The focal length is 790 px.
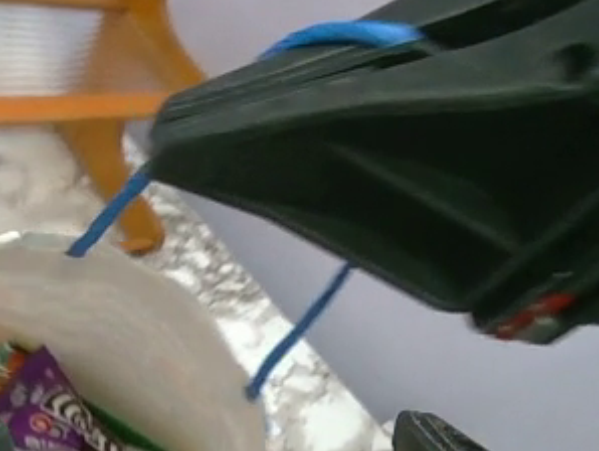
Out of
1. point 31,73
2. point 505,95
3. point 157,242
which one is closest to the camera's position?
point 505,95

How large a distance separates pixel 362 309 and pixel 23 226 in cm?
36.0

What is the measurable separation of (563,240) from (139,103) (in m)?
0.517

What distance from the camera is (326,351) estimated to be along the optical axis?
880 millimetres

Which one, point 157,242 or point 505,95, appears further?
point 157,242

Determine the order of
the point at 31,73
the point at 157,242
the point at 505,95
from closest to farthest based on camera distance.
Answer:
the point at 505,95
the point at 31,73
the point at 157,242

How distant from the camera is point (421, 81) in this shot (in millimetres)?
149

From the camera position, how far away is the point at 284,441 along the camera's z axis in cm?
71.9

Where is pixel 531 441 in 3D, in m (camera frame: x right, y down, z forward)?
(0.235, 0.218, 0.792)

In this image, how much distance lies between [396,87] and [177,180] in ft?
0.153

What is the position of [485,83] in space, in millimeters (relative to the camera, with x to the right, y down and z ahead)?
(32, -24, 145)

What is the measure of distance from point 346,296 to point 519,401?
0.675 feet

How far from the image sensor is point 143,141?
0.883 metres

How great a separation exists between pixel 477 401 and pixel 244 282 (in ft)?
0.890

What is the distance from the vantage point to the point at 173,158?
157mm

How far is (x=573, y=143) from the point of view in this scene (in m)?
0.159

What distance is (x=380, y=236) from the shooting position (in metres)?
0.178

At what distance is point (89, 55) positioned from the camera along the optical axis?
2.269ft

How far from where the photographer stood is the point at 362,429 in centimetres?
79.7

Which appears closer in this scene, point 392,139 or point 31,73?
point 392,139

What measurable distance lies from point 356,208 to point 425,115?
2.8 centimetres

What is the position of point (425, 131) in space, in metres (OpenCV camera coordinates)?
(0.024, -0.017, 0.156)

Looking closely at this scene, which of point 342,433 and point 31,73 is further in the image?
point 342,433
